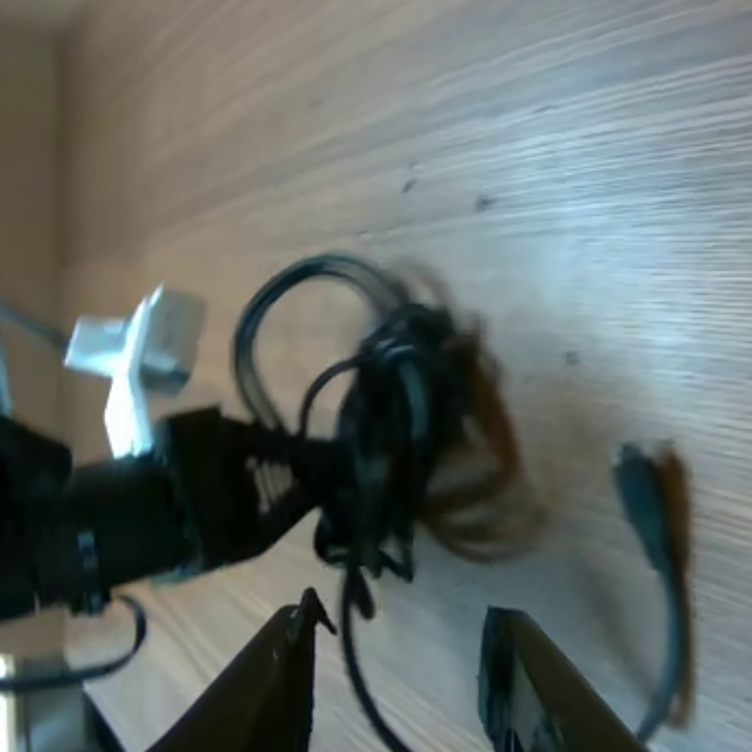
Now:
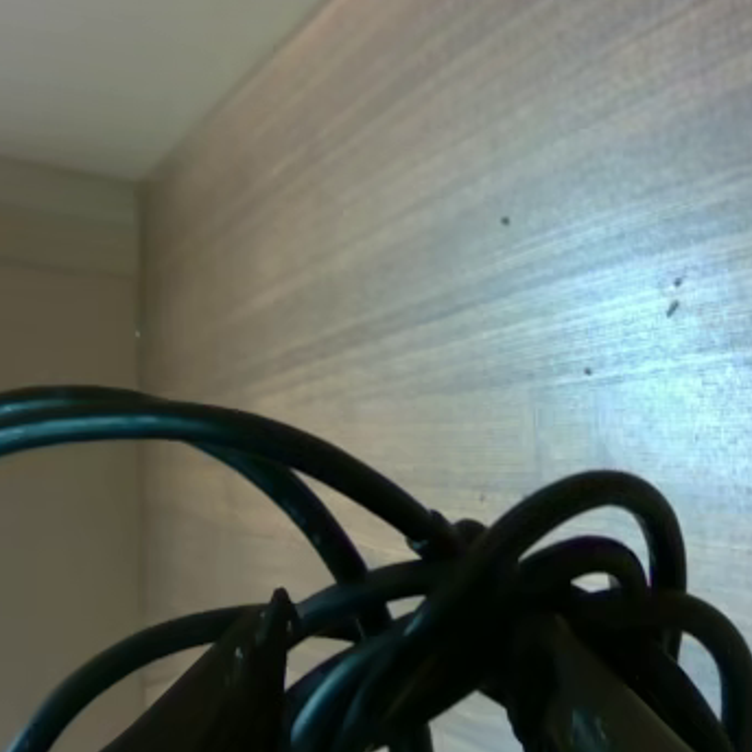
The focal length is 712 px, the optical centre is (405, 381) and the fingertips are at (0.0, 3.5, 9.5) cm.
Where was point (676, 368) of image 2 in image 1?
[405, 235]
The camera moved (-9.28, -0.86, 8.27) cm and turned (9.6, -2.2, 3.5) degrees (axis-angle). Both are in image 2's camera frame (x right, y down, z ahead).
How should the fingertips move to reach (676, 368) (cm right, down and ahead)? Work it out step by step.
Same point in image 1: (405, 235)
Lens distortion: small
Corrected for the turn = (405, 235) rotated by (-9.6, 2.2, -3.5) degrees = (427, 356)
Parallax in x = 427 − 676 = -249 px
Pixels from centre = 427 − 405 = 22 px
Depth = (focal length × move right − pixels from centre × move ahead) / parallax = (712 × (-9.28) − 22 × 8.27) / (-249) = (-6607.36 − 181.94) / (-249) = -6789.3 / (-249) = 27.3 cm
Right of the camera = (x − centre x) × depth / focal length = (676 − 405) × 27.3 / 712 = 10.4 cm
Down from the camera = (y − centre y) × depth / focal length = (368 − 381) × 27.3 / 712 = -0.5 cm
From the fingertips = (right, down, depth) − fingertips = (10.4, -0.5, 27.3) − (0.0, 3.5, 9.5) = (10.4, -4.0, 17.8) cm
Is that point where the fingertips would close? no
